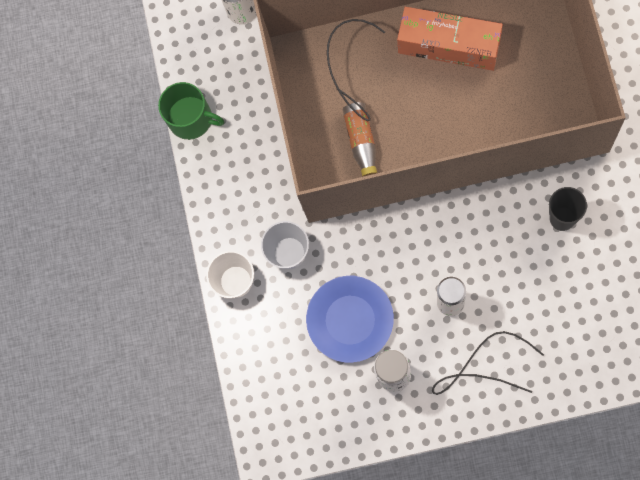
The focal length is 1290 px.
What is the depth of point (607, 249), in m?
2.462
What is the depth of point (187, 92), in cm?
257.0
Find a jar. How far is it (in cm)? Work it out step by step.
Location: (392, 370)
Endpoints: (374, 371), (410, 371)
Span in the image = 410 - 374 = 36 px
Physical span ≈ 6.4 cm
Distance from the camera = focal length * physical span / span in the image = 1290 * 6.4 / 36 = 229.3 cm
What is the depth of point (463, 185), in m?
2.504
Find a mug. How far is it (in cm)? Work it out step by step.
Location: (186, 111)
Endpoints: (167, 88), (204, 133)
Span in the image = sqrt((204 - 167)^2 + (133 - 88)^2) = 58 px
Physical span ≈ 11.3 cm
Distance from the camera = focal length * physical span / span in the image = 1290 * 11.3 / 58 = 251.3 cm
